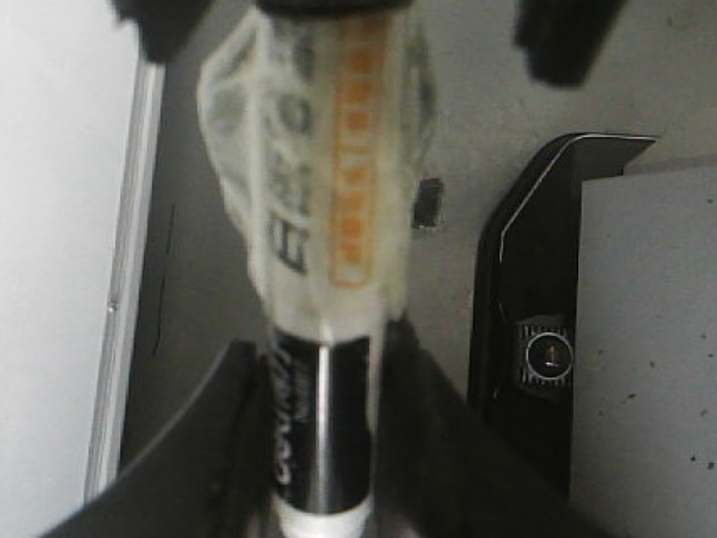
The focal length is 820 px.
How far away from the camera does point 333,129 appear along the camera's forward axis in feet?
0.28

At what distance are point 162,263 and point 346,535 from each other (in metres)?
1.01

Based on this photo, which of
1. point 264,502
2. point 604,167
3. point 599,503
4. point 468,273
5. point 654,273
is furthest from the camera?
point 468,273

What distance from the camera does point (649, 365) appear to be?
28.18 inches

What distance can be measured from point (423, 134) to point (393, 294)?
20 mm

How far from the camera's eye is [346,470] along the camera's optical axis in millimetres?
110

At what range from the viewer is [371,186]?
0.293ft

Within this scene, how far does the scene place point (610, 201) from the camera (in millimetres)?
811

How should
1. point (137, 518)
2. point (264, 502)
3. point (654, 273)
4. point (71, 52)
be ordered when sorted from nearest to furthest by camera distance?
point (137, 518) < point (264, 502) < point (71, 52) < point (654, 273)

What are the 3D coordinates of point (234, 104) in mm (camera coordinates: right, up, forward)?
(-13, 18, 88)

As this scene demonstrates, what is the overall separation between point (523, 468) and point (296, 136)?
4.1 centimetres

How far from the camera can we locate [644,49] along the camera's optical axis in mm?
1103

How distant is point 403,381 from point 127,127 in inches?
12.96

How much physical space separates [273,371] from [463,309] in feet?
3.20

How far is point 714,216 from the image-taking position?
649 millimetres

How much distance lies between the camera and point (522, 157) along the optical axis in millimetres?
1084

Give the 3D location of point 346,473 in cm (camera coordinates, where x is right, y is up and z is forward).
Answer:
(-0.2, -2.7, 11.0)

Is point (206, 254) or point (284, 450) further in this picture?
point (206, 254)

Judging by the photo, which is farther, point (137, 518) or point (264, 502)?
point (264, 502)

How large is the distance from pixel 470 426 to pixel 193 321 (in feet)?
3.34

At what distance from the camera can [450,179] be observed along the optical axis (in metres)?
1.08

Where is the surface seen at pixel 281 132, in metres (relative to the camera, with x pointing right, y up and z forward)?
(-0.008, 0.014, 0.085)

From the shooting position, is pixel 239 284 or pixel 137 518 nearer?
pixel 137 518
